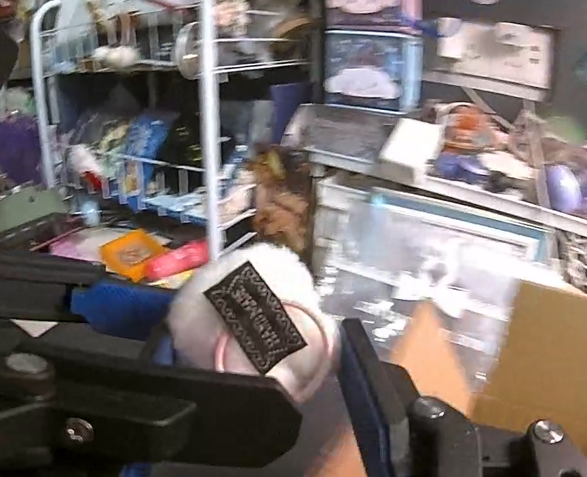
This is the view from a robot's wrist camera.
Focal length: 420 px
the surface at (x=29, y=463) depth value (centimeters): 5.5
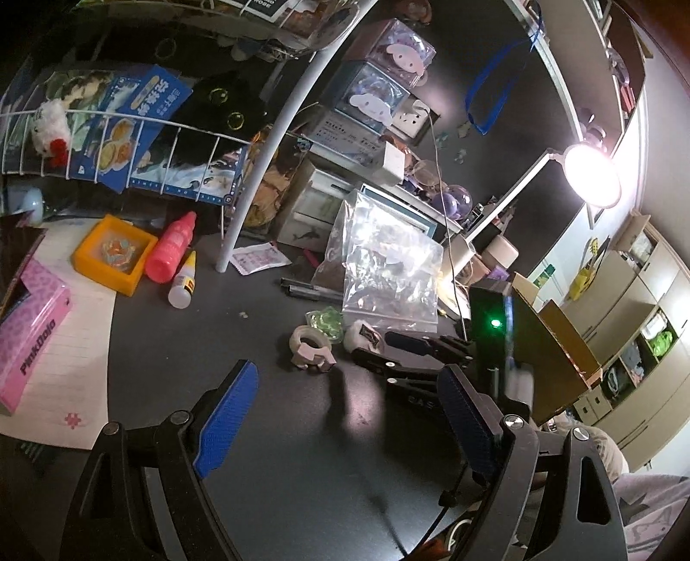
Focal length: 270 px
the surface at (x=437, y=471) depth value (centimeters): 22.1
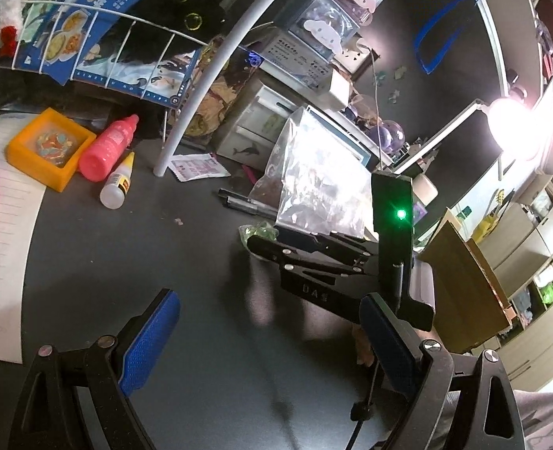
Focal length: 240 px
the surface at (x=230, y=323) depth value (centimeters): 17.6
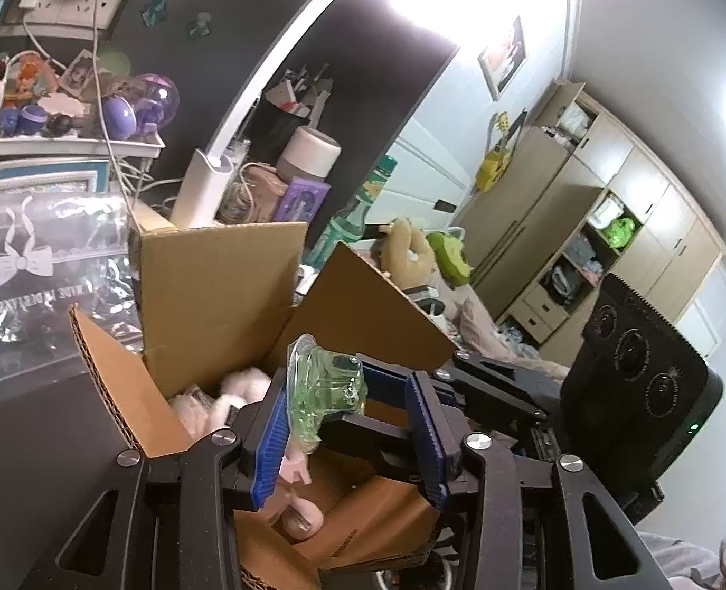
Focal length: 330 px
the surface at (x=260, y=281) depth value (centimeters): 21.9
